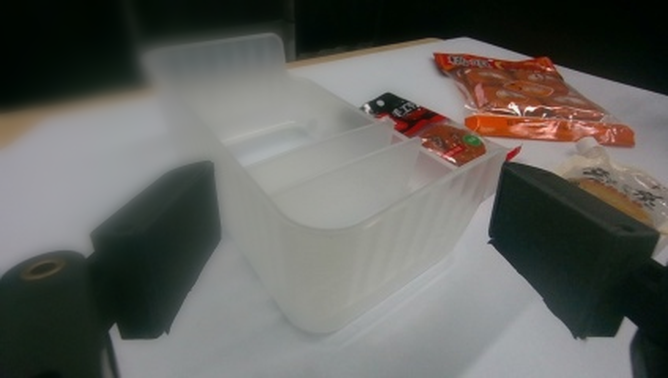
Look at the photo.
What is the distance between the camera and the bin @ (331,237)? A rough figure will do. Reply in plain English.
Maybe 12 cm.
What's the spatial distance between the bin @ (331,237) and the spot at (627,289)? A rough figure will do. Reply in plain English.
Roughly 8 cm.
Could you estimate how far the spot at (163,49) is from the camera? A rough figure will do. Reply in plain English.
Its depth is about 26 cm.
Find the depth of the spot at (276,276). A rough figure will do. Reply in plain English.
I'd estimate 16 cm.
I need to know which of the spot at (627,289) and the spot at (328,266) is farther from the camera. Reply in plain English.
The spot at (328,266).
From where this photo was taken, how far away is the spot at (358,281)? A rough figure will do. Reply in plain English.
It's about 15 cm away.
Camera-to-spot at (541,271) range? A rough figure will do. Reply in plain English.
Around 9 cm.
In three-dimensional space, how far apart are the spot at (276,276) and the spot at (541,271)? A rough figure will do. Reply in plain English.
It comes to 11 cm.
